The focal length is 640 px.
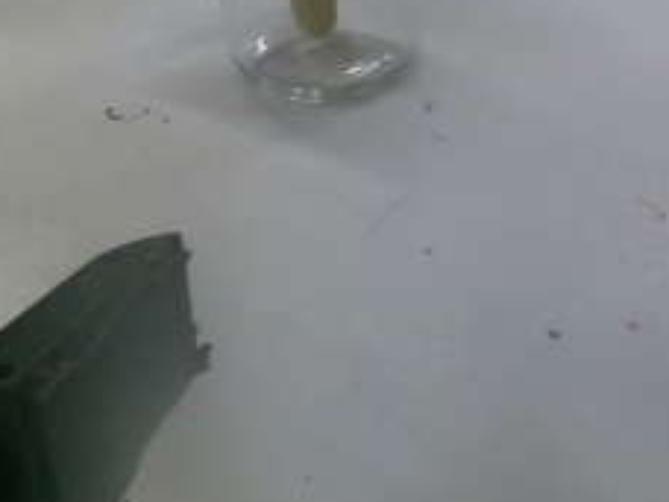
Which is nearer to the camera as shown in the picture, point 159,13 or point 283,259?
point 283,259

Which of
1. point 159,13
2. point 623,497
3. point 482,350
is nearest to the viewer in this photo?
point 623,497

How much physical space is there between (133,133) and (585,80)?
190 mm

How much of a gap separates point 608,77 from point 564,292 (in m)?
0.136

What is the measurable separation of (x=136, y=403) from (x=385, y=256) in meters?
0.123

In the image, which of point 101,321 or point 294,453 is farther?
point 294,453

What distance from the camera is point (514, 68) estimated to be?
0.276 metres

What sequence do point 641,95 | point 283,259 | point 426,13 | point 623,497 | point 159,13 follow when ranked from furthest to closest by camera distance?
1. point 159,13
2. point 426,13
3. point 641,95
4. point 283,259
5. point 623,497

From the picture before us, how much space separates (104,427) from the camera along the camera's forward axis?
7.3 centimetres

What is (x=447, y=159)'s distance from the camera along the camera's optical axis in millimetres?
229

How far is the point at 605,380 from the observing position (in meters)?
0.153

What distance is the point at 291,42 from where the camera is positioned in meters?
0.250

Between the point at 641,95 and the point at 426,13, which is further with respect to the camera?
the point at 426,13

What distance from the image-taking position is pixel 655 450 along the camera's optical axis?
13.8 centimetres

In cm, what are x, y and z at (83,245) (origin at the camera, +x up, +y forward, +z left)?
(0.2, 21.4, 7.8)

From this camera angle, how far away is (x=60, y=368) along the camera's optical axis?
66 mm

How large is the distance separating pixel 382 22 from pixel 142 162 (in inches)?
4.20

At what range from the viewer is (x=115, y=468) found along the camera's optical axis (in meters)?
0.076

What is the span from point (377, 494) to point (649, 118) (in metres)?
0.184

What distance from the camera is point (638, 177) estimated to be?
0.211 metres

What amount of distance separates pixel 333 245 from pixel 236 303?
35 mm

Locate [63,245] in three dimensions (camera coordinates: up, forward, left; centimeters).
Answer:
(0.2, 21.5, 8.5)

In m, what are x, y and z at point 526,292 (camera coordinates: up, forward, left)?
(-0.012, 0.178, -0.055)
